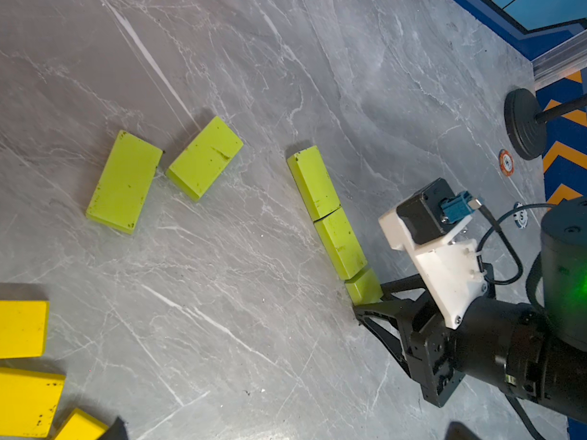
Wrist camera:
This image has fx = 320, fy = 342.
Input: I'm curious how long the lime-green block seen at column 128, row 174 is. I need it in centimeters.
Output: 6.0
Input: What's the depth to the green brick seen at column 307, row 166? I need it in centimeters.
Output: 29.7
Input: Estimate the camera's range to the lime-green block seen at column 128, row 174. I need it in centimeters.
Output: 21.8
